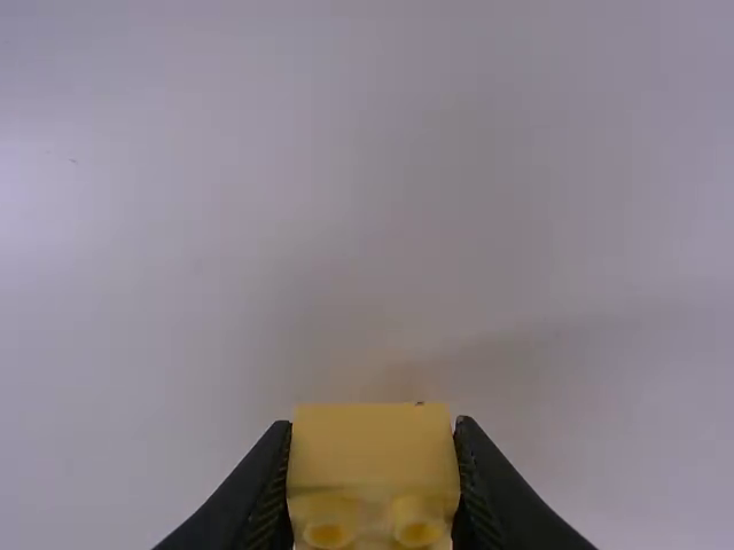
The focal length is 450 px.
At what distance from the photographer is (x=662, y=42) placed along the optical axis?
87 millimetres

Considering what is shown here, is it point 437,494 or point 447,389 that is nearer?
point 437,494

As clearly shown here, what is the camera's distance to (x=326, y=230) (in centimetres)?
10.4

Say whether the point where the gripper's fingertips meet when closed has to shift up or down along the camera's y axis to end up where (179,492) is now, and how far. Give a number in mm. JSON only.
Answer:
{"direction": "down", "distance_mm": 25}

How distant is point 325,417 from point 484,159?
63mm

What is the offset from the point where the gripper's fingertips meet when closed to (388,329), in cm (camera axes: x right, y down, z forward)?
(0.4, -2.3, 1.3)

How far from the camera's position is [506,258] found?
10.1 centimetres

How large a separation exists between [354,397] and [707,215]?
0.089 m

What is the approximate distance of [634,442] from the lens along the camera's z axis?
0.112 meters

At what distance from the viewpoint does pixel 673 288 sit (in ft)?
0.330

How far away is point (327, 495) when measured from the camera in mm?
79

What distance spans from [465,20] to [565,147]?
3.3cm

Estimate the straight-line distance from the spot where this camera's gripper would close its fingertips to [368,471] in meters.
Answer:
0.015

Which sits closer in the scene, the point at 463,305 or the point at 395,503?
the point at 395,503

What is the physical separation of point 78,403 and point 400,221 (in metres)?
0.101

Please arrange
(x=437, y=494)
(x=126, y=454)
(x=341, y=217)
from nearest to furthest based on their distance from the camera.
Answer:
1. (x=437, y=494)
2. (x=341, y=217)
3. (x=126, y=454)

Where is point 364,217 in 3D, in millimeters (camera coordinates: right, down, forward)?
(-1, -14, 103)

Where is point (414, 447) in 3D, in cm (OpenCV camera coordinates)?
(0.9, 3.1, 8.3)

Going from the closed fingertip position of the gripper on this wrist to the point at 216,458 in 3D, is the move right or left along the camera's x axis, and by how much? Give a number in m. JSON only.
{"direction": "left", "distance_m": 0.042}

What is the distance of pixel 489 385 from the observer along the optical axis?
110 mm

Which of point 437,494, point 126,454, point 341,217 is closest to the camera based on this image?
point 437,494

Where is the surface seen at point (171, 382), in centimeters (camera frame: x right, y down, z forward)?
(-5.2, 2.7, 11.8)

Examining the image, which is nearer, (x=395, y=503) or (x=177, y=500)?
(x=395, y=503)

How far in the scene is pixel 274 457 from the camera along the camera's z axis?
0.246 ft

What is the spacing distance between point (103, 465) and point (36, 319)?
4.4 centimetres

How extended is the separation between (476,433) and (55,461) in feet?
0.387

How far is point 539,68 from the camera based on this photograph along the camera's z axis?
91 mm
